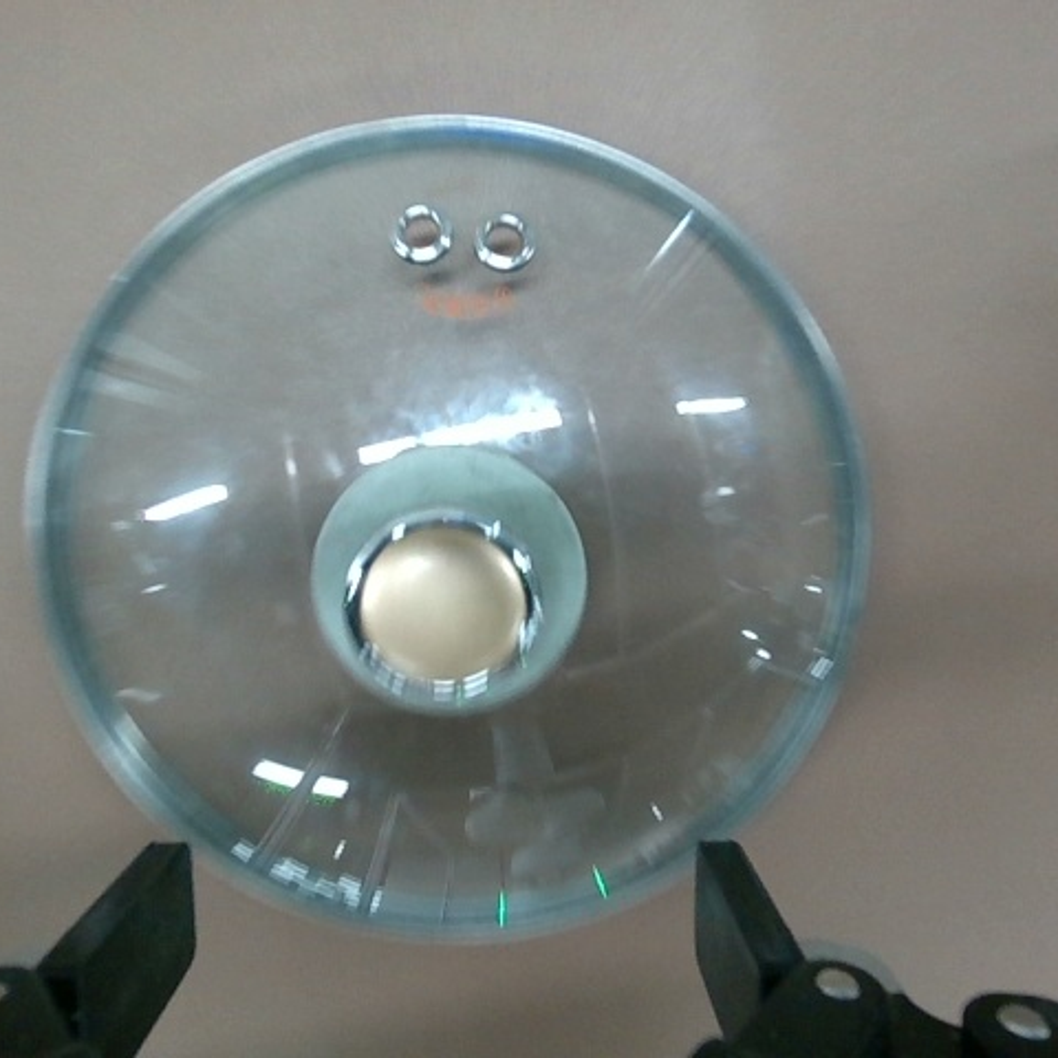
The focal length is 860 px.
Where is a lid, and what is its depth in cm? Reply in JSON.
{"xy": [446, 505], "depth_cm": 19.9}
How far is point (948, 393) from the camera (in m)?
0.246
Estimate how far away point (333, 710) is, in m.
0.257
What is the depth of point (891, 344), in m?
0.243
